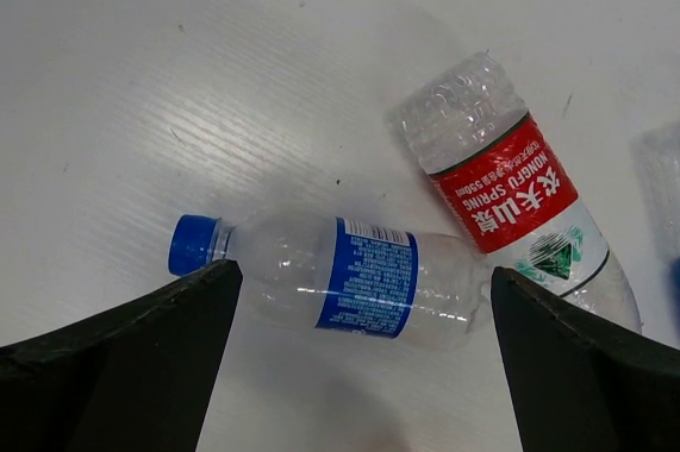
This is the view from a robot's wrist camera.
Is it left or right that the red-white label needs to move in order to be horizontally centred in the image?
Left

Looking at this wrist camera image, in which direction, left or right, would the blue-labelled bottle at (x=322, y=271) have to be shifted to sit in line with the gripper?
Right

Take the blue-labelled bottle as the reference point: in the frame, is the red-white label up or down from it?
Up

